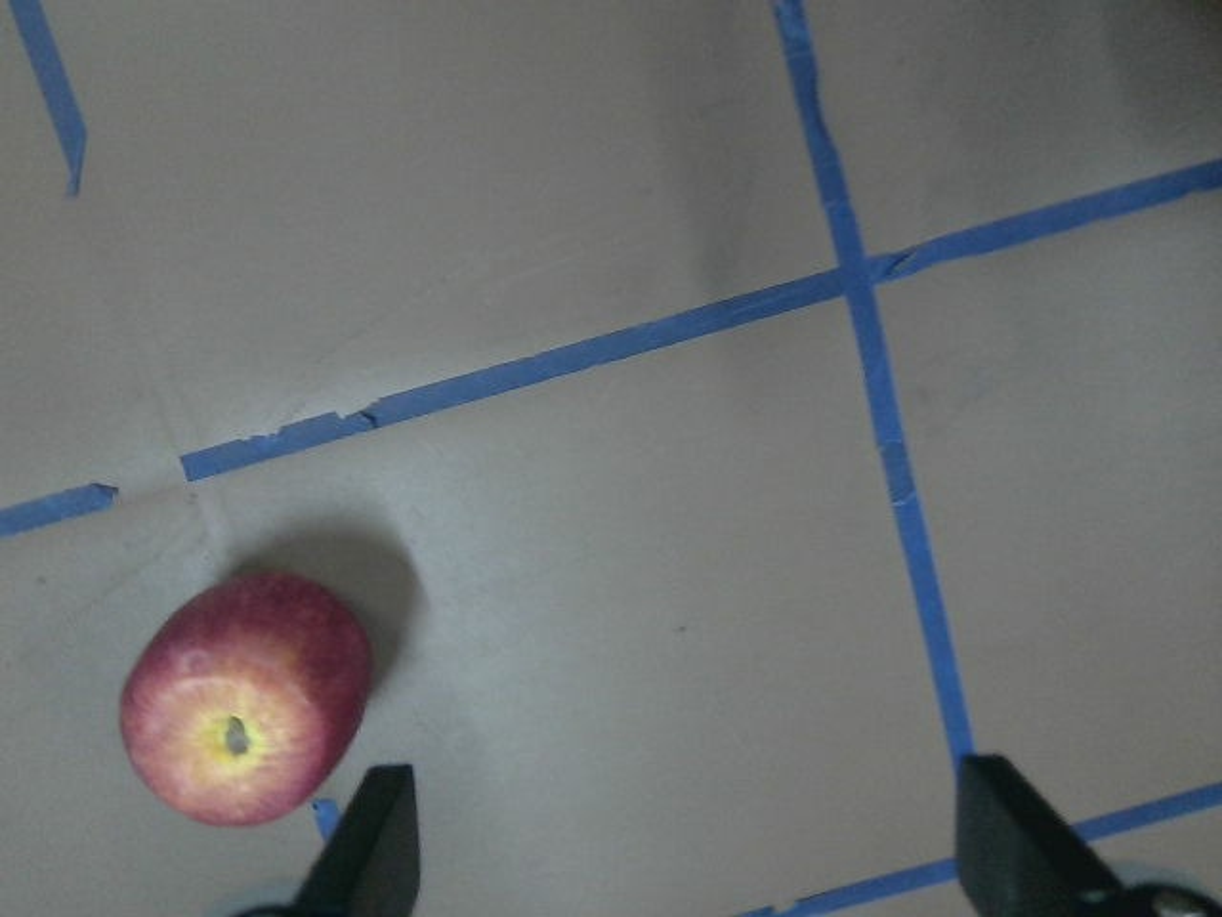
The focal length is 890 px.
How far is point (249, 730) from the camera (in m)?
0.269
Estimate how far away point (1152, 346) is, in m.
0.318
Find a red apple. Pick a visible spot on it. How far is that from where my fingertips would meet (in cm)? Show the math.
Where the fingertips would meet: pixel (680, 778), depth: about 16.0 cm
Red apple: pixel (249, 688), depth: about 26.8 cm
Ahead = object depth - fingertip depth = 26.8 - 16.0 = 10.8 cm
Right of the fingertips: about -12.2 cm
Down from the fingertips: about 1.2 cm
Straight-line distance = sqrt(ahead^2 + right^2 + down^2) = sqrt(10.8^2 + (-12.2)^2 + 1.2^2) = 16.3 cm
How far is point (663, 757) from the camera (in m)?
0.343
